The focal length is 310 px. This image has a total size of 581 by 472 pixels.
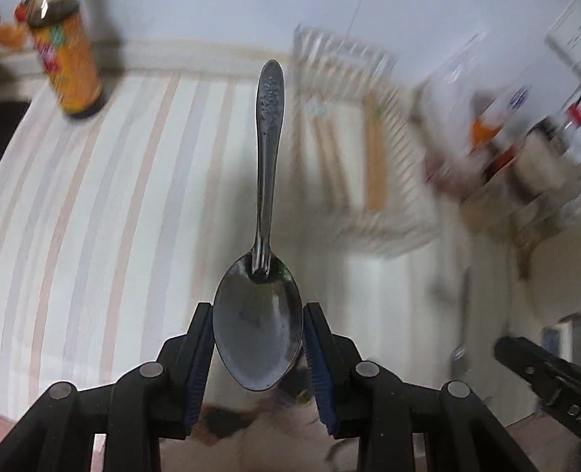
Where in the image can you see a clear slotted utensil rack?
(355, 159)

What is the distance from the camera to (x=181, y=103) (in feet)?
1.142

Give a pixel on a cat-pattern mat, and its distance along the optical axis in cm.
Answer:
[280,437], 24.8 cm

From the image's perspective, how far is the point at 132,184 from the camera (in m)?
0.297

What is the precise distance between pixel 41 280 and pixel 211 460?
9.63 inches

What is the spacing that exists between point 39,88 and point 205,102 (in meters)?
0.266

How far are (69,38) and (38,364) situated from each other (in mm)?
328

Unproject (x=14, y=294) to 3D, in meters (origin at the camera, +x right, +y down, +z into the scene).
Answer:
(-0.282, 0.064, 0.221)

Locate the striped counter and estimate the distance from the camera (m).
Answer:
(93, 210), 0.276 m

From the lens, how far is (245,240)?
0.309 meters

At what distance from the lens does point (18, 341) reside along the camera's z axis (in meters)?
0.207

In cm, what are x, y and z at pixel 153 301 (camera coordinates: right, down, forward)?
(-12.7, 6.2, 26.5)

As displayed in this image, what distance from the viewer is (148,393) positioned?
63mm

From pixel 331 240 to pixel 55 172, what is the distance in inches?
12.73

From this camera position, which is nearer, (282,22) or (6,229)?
(6,229)

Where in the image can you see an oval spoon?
(265, 200)

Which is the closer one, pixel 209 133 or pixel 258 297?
pixel 258 297

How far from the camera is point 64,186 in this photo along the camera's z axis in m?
0.275

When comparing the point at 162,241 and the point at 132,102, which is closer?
the point at 162,241

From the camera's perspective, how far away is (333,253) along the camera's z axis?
1.069ft

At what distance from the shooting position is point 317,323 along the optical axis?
104 mm

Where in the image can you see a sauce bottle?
[62,54]
